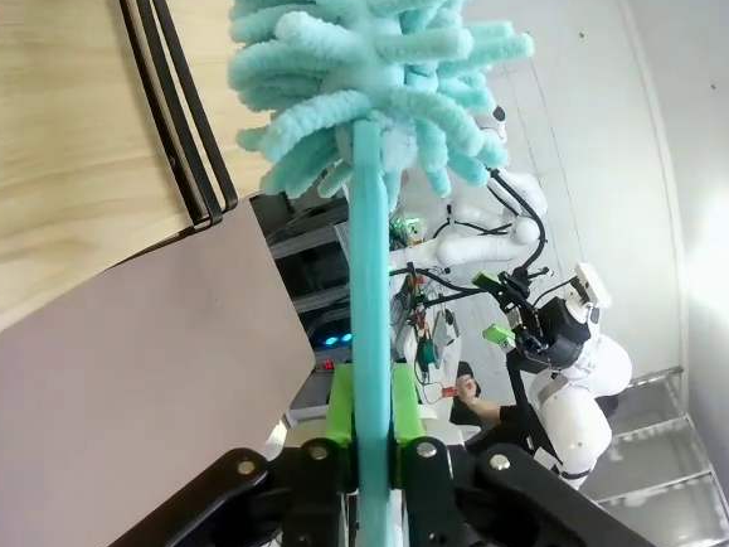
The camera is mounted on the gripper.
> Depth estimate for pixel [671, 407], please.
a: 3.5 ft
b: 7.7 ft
b: 7.7 ft
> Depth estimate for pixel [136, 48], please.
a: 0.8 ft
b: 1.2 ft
a: 0.8 ft
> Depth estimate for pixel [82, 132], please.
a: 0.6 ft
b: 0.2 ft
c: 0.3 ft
a: 0.6 ft
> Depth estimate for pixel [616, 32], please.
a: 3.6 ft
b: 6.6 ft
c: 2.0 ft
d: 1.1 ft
b: 6.6 ft
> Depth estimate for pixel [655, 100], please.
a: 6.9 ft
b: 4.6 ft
a: 6.9 ft
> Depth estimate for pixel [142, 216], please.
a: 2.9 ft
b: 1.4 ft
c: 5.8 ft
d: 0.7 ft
d: 0.7 ft
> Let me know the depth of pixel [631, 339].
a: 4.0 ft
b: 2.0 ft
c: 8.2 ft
c: 8.2 ft
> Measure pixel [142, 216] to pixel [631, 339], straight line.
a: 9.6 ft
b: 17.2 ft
a: 9.6 ft
